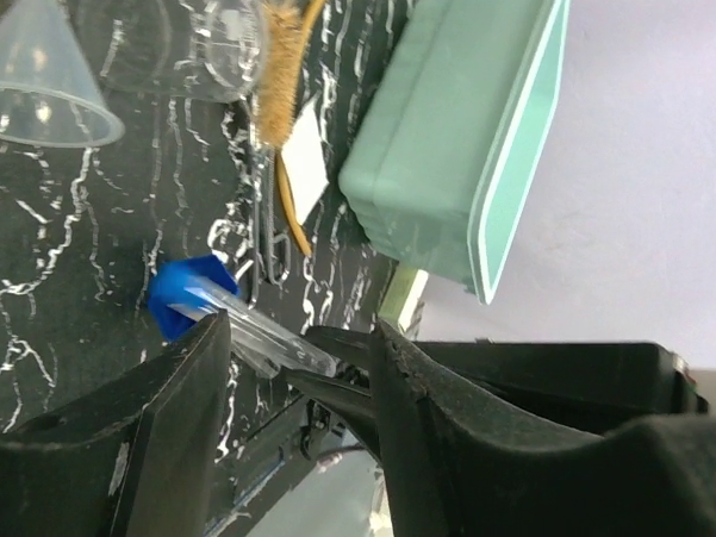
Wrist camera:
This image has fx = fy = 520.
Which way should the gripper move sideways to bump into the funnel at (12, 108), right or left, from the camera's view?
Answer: left
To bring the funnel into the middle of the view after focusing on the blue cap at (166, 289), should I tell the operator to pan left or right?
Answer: left
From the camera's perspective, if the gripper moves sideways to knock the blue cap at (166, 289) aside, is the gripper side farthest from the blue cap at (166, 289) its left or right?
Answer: right
